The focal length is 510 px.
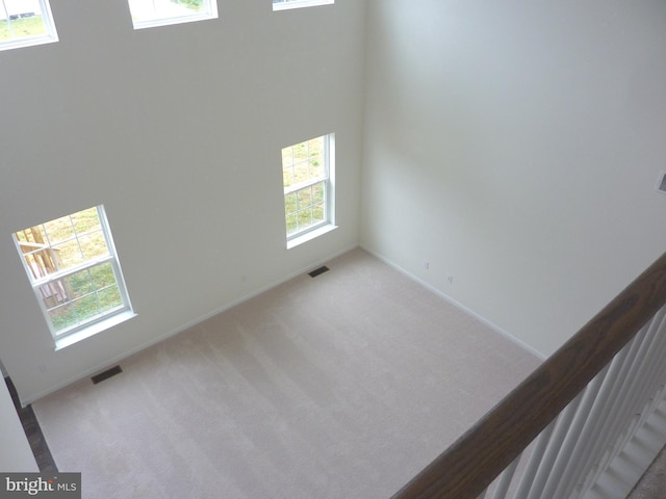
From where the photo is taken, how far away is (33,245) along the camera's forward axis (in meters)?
4.80

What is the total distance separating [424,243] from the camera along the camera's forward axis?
6578 millimetres

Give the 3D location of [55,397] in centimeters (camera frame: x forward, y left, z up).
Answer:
(529, 289, -154)

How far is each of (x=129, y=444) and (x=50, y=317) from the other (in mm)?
1539

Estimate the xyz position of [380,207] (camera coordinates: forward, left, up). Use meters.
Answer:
(7.04, -0.66, 0.58)

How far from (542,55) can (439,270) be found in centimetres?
285

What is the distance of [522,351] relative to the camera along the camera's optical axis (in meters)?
5.79

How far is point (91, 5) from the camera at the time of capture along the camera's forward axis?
4074mm

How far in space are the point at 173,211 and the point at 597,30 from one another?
4.29 metres

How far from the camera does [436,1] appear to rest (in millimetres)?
5277

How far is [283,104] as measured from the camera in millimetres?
5750

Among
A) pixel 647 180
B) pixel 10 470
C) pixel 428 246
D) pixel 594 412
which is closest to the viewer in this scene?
pixel 594 412

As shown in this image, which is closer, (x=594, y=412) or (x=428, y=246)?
(x=594, y=412)

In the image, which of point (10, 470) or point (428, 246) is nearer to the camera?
point (10, 470)

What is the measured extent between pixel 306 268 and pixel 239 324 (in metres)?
1.39

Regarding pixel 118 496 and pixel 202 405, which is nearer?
pixel 118 496

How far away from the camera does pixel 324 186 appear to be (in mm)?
6879

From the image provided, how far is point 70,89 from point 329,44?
2856 mm

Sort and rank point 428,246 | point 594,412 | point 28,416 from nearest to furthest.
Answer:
point 594,412 < point 28,416 < point 428,246

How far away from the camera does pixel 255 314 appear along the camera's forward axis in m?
6.36

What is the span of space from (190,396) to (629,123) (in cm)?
483

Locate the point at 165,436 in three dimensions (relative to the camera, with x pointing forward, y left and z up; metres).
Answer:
(4.87, 1.60, -1.79)

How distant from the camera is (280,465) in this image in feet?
15.1
